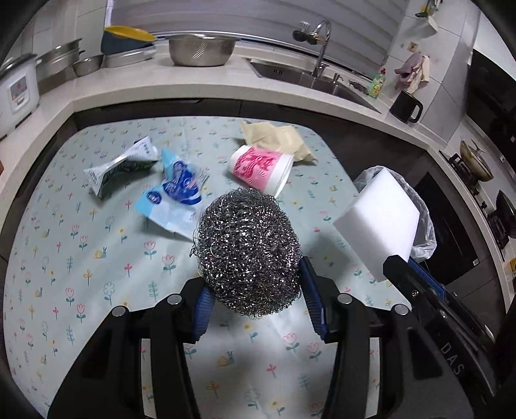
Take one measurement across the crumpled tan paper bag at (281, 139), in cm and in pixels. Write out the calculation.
Actual span ≈ 13.5 cm
Opposite edges: (240, 125), (310, 149)
Span in pixels = √((310 - 240)² + (149 - 125)²) = 74 px
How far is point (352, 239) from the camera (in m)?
0.143
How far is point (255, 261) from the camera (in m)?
0.099
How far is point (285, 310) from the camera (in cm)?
20.0
